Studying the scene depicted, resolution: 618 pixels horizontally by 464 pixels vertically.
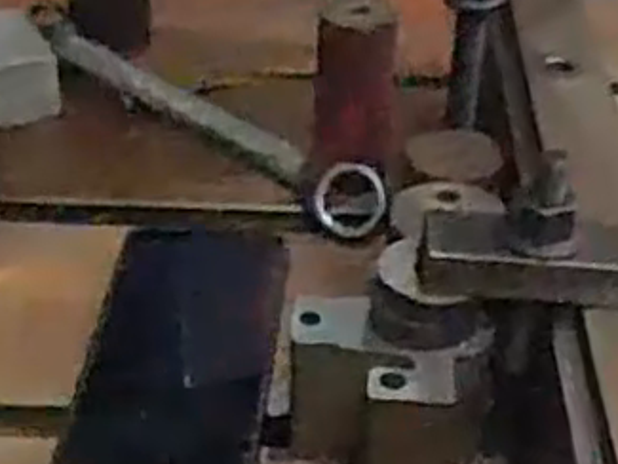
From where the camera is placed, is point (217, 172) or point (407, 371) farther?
point (217, 172)

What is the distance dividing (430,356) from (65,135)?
317 mm

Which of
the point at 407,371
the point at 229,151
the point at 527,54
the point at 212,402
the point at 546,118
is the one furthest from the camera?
the point at 229,151

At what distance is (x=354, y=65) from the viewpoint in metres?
0.60

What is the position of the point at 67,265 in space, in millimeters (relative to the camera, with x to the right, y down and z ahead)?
(-114, 16, 570)

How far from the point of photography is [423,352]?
1.466 ft

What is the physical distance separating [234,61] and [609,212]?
0.35 m

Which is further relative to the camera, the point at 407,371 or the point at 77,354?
the point at 77,354

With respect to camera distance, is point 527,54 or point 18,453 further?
point 527,54

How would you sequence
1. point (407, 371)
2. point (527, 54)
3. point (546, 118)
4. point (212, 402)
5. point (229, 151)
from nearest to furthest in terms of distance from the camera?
1. point (407, 371)
2. point (212, 402)
3. point (546, 118)
4. point (527, 54)
5. point (229, 151)

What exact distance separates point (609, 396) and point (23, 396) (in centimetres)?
23.8

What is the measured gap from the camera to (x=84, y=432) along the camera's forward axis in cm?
48.4

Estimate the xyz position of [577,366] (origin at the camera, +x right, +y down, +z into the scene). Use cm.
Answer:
(9.2, 4.6, 42.3)

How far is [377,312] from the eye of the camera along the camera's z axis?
18.00 inches

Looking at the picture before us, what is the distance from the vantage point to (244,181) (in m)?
0.65

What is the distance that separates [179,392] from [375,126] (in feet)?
0.60

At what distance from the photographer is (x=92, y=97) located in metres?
0.71

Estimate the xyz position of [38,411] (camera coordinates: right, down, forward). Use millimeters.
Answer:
(-110, 73, 493)

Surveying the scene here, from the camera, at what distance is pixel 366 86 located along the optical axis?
60.2 cm

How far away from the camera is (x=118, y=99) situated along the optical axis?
28.15 inches

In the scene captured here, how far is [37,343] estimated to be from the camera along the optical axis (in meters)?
0.53

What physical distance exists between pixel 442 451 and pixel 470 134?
0.17m

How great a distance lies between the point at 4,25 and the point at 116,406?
30.1cm
